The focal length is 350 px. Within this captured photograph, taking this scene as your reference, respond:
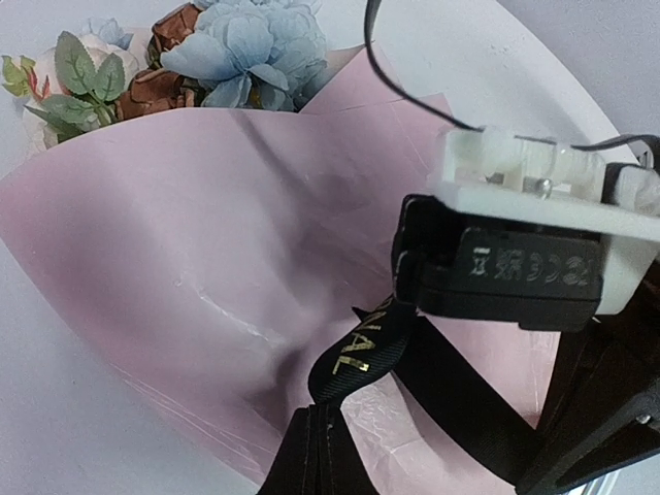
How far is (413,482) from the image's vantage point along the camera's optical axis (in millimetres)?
146

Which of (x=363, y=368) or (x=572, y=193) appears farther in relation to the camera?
(x=363, y=368)

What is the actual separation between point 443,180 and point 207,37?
134mm

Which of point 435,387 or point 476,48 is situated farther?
point 476,48

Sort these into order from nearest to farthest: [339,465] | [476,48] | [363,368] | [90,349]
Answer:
1. [339,465]
2. [363,368]
3. [90,349]
4. [476,48]

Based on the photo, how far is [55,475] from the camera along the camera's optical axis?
0.423 feet

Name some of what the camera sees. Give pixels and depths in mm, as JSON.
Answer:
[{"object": "ribbon", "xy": [356, 356], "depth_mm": 100}, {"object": "flowers", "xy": [232, 52], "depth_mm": 147}]

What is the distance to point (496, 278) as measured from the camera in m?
0.067

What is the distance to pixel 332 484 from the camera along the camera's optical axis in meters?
0.058

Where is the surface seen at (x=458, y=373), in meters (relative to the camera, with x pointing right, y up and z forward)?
(0.050, -0.048, 0.115)

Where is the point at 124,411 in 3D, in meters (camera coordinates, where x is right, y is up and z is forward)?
(-0.107, -0.093, 0.155)

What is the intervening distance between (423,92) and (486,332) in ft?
0.689

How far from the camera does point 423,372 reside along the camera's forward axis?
11.8 cm

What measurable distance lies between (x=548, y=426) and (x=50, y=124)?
26.8cm

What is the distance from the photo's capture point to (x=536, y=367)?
188 millimetres

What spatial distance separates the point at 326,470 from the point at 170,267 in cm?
9.6

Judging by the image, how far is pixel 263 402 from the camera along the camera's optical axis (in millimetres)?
131

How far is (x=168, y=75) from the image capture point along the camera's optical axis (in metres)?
0.173
